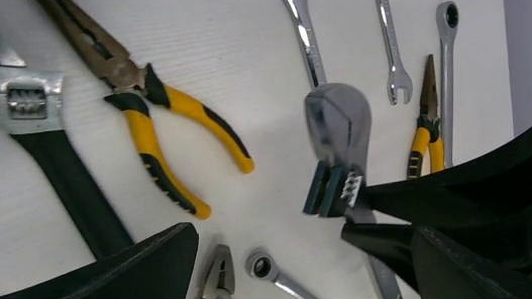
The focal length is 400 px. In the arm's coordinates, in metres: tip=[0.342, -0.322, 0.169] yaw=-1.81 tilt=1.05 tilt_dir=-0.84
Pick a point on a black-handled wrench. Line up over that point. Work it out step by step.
Black-handled wrench: pixel (61, 172)
Where the gripper would land: (156, 200)
Offset right in the image ≈ -0.053 m
Offset up in the image ≈ 0.021 m
Image right, in the arm's axes = (cos(yaw), sin(yaw)) = (cos(-1.81), sin(-1.81)) = (-0.237, -0.972)
Image up, in the arm's axes = (-sin(yaw), cos(yaw)) = (0.972, -0.237)
Move = offset right × image right + offset up × image up = -0.053 × (-0.237, -0.972) + 0.021 × (0.972, -0.237) = (0.033, 0.047) m
New position = tip + move = (0.342, -0.322) + (0.033, 0.047) = (0.375, -0.275) m
Length of the move = √(0.033² + 0.047²) = 0.057 m
Lined up to begin with (within 0.02 m)? 0.057 ≥ 0.02, so no
